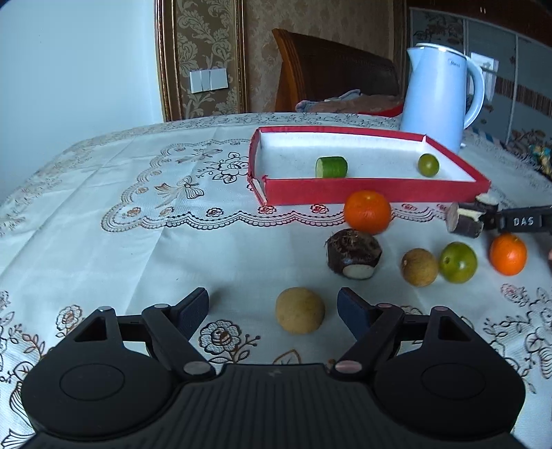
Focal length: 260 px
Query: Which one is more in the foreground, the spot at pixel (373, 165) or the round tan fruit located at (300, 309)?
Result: The round tan fruit located at (300, 309).
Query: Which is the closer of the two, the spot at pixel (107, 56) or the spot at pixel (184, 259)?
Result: The spot at pixel (184, 259).
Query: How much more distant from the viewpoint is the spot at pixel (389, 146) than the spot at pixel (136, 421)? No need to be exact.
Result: 15 inches.
